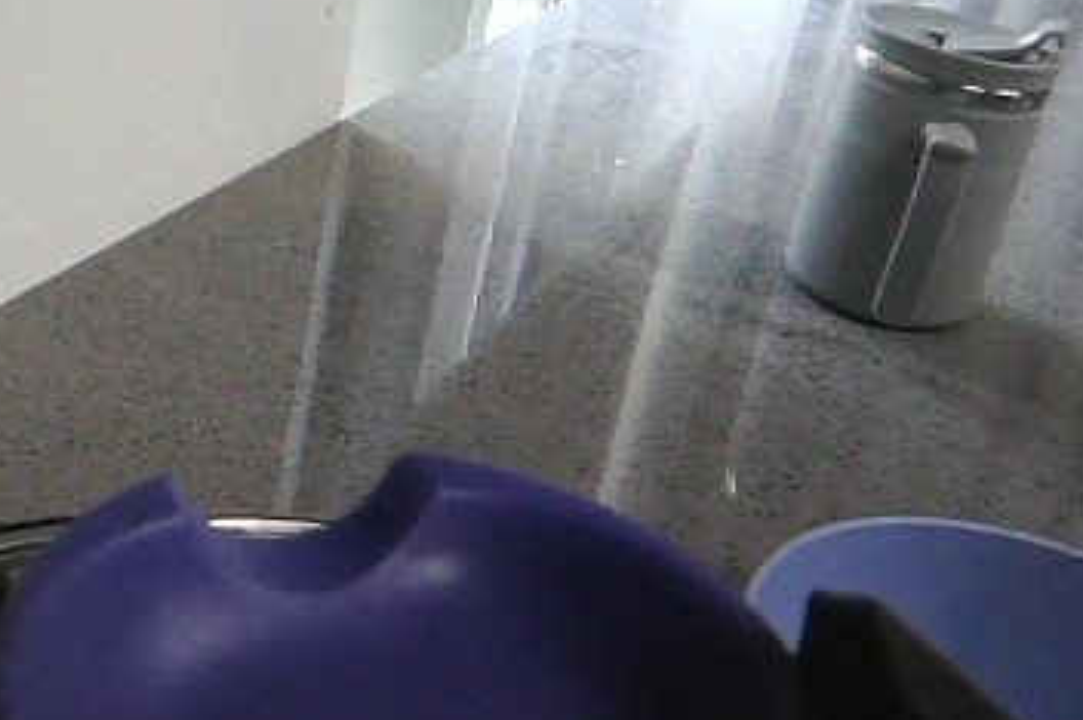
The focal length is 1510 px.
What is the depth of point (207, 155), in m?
0.65
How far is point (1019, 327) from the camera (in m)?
0.70
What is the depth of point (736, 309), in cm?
65.9
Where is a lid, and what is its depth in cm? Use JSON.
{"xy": [943, 44], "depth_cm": 65.9}
